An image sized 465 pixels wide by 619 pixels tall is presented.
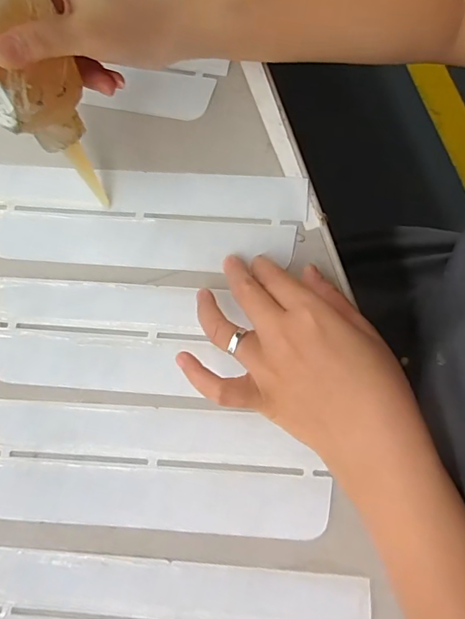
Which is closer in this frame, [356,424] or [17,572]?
[356,424]

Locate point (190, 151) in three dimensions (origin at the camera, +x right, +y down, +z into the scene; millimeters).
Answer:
(-31, -118, 320)

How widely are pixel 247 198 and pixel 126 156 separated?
0.309ft

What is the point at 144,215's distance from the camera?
1.040ft

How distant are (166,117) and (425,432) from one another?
259mm

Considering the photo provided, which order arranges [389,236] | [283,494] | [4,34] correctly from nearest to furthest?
1. [4,34]
2. [283,494]
3. [389,236]

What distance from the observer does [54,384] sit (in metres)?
0.314

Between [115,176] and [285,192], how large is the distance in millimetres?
122

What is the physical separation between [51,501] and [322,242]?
0.238m

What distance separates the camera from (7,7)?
207 millimetres

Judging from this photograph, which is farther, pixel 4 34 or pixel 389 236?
pixel 389 236

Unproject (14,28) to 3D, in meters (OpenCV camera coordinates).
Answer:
(-0.112, -0.145, 0.212)

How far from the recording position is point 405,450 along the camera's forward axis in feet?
0.750

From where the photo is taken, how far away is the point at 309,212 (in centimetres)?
31.3

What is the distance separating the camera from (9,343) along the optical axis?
31.3 cm

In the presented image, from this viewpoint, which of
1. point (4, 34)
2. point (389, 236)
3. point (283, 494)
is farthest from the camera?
point (389, 236)

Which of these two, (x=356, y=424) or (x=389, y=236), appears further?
(x=389, y=236)

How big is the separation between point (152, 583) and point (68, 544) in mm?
56

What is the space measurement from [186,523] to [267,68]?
308 millimetres

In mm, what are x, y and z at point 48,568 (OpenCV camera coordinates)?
(-111, 149, 308)

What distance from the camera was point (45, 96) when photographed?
239 mm

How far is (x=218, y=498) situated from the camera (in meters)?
0.307

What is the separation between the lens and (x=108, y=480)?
1.017 ft
